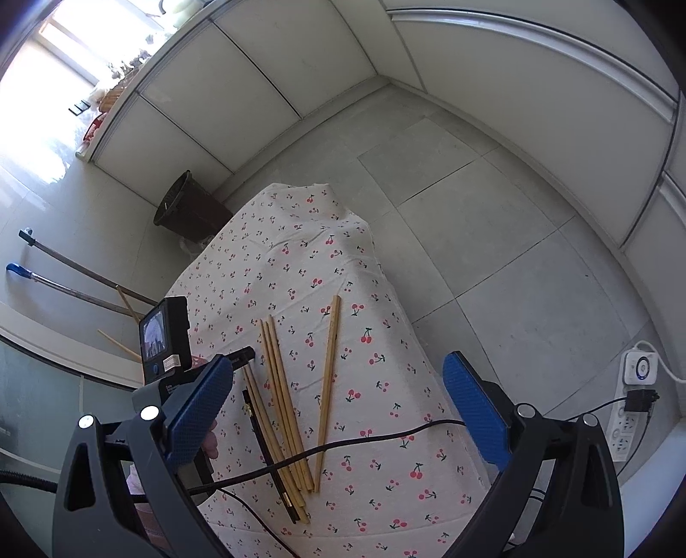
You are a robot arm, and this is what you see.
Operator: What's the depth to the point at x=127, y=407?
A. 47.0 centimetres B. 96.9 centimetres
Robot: A
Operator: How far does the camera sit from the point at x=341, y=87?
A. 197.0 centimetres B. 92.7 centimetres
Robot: B
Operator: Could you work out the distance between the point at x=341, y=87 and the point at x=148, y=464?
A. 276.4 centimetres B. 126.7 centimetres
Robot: B
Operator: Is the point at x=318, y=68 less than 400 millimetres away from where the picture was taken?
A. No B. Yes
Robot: A
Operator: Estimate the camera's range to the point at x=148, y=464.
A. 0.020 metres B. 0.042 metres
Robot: B
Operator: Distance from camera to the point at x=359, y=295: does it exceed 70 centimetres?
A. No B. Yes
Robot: A
